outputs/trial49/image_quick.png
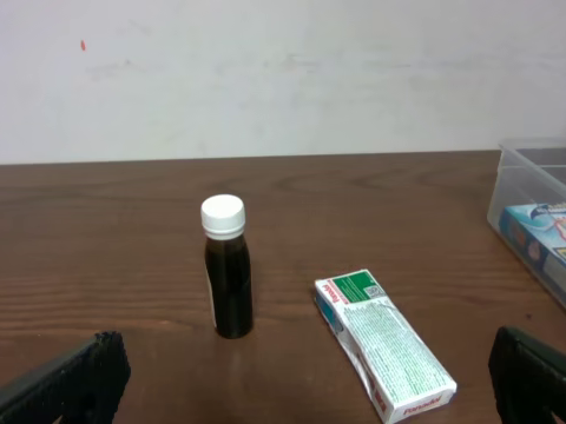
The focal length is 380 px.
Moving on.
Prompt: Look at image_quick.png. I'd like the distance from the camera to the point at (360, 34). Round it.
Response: Roughly 0.53 m from the viewpoint.

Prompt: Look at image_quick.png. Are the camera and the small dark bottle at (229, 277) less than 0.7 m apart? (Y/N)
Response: Y

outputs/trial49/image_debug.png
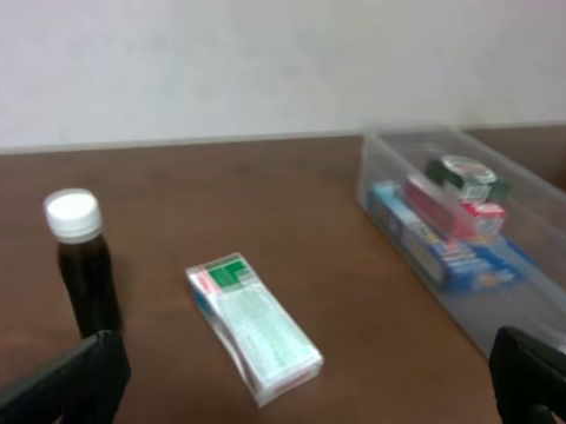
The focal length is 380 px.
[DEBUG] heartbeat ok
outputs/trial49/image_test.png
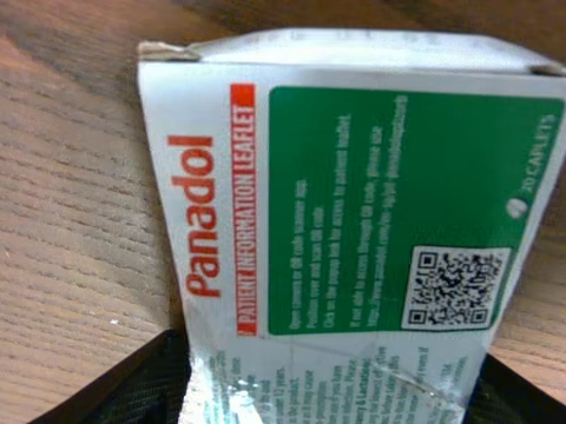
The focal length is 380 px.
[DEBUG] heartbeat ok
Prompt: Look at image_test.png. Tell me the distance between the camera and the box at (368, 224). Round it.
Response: Its depth is about 0.06 m.

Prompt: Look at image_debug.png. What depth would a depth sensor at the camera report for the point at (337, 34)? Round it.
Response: It's 0.59 m away.

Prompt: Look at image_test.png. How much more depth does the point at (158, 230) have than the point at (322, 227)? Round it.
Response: Estimated 0.02 m.

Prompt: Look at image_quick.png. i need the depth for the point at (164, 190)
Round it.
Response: That's 0.52 m.

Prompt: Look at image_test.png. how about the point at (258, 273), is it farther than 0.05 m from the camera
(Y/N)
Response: Y

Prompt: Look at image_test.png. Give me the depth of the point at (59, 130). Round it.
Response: Roughly 0.08 m from the viewpoint.

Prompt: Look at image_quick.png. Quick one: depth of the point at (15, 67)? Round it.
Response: Roughly 0.53 m from the viewpoint.

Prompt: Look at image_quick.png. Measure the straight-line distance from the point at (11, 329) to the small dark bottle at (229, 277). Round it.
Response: Around 0.20 m.

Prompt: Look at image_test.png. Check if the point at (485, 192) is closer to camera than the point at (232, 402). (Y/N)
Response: Y

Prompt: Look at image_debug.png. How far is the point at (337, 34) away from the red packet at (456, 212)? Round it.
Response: They're about 0.40 m apart.

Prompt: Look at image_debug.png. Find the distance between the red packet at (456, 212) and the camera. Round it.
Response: Looks like 0.31 m.

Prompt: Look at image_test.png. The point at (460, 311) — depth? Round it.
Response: The point at (460, 311) sits about 0.07 m away.

